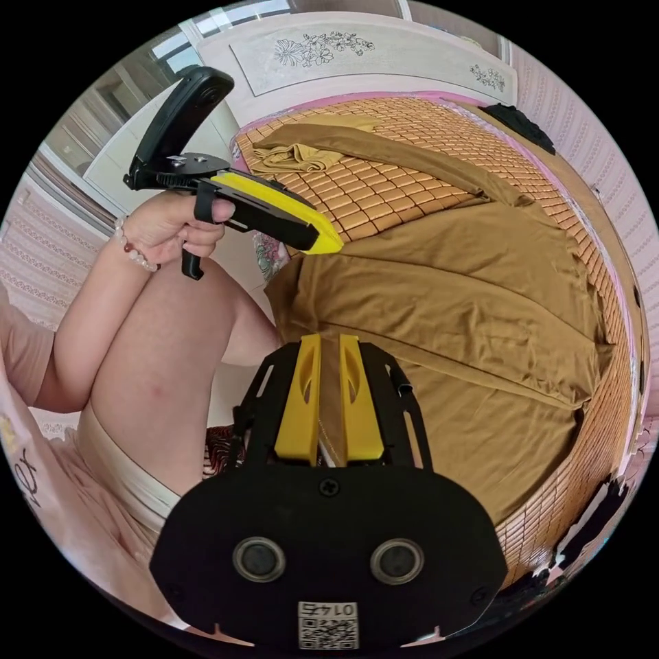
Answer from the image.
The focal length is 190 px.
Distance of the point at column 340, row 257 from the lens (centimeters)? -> ~24.2 cm
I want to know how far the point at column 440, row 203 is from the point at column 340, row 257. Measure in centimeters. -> ~19.9 cm
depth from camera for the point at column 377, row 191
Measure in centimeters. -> ~25.8 cm
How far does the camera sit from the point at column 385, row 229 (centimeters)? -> ~24.5 cm
